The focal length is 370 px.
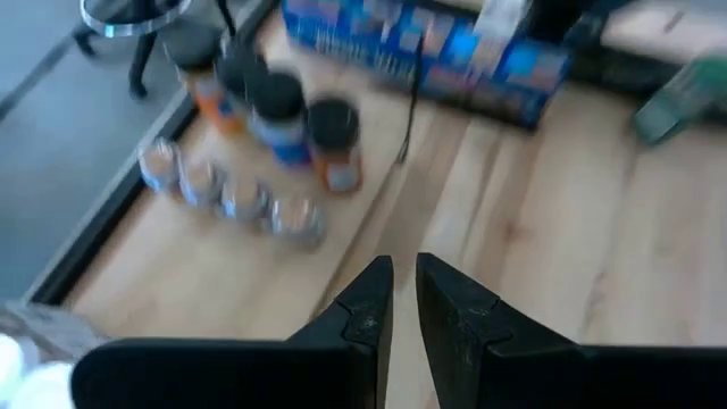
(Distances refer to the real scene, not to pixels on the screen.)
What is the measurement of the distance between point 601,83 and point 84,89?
1830 millimetres

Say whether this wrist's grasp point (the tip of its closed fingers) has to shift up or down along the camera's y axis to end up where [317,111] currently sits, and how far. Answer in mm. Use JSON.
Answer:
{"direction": "up", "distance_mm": 91}

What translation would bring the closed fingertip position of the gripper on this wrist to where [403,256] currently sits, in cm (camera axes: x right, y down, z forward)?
(2.9, 3.1, 27.3)

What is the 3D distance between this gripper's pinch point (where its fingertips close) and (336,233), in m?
0.242

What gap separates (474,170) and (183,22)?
0.320m

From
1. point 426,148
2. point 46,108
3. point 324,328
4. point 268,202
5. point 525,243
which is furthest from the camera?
point 46,108

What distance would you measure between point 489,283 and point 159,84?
160.1 centimetres

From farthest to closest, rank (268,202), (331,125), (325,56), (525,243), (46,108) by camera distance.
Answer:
(46,108), (325,56), (525,243), (268,202), (331,125)

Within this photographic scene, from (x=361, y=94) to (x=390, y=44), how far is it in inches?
2.69

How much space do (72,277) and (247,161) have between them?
0.214 m

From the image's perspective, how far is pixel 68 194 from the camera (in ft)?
4.311

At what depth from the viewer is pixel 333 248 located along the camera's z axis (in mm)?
343

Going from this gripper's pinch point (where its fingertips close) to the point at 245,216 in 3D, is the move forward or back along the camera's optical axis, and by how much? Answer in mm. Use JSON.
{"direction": "forward", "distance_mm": 198}

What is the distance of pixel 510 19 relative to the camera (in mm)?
456

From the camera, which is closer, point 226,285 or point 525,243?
point 226,285

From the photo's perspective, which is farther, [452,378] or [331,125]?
[331,125]

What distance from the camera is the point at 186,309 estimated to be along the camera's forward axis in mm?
325

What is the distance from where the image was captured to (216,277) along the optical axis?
1.099 ft

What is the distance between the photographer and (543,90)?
39.3cm

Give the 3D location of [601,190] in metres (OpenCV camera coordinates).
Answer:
(0.260, -0.019, 0.402)

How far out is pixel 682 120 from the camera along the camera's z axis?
1.212 feet

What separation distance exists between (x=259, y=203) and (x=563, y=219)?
0.312 m

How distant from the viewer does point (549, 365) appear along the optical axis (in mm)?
40

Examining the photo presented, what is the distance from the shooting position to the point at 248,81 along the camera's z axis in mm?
281

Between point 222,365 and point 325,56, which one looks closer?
point 222,365

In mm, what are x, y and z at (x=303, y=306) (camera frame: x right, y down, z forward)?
(-55, 87, 324)

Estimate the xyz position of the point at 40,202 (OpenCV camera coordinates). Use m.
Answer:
(-1.169, -0.018, 1.306)
